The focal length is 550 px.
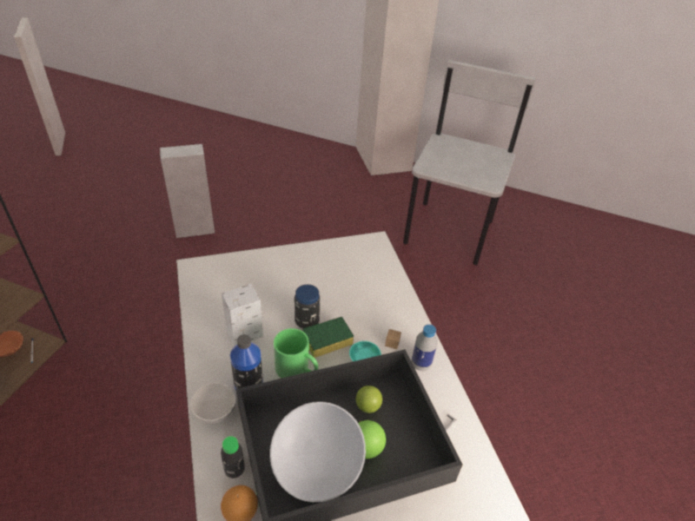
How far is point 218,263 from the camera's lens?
1.599 metres

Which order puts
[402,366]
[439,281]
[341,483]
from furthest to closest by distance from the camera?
[439,281] → [402,366] → [341,483]

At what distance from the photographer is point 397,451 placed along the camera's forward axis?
1.196 m

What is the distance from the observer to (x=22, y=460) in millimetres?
1973

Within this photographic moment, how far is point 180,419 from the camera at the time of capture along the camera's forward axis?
6.972 ft

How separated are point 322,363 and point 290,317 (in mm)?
171

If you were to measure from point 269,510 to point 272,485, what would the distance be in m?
0.049

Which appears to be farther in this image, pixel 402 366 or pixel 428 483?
pixel 402 366

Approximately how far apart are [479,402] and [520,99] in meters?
1.428

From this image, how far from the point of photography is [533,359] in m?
2.432

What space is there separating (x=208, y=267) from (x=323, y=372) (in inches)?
20.98

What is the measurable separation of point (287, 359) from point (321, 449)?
215 millimetres

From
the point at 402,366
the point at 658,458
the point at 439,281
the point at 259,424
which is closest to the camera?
the point at 259,424

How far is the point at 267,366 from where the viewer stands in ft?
4.408

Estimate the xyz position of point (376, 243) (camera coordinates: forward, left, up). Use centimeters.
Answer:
(170.2, -8.9, 5.2)

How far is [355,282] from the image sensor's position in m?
1.572

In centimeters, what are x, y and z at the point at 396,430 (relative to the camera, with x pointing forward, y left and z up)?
(123.4, -10.9, -37.8)

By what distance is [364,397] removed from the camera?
48.40 inches

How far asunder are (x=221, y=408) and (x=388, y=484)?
1.365ft

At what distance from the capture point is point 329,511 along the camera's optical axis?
1.051 m

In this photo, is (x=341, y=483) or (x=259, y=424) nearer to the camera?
(x=341, y=483)

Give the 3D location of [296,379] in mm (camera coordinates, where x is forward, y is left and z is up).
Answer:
(1240, 114, -267)
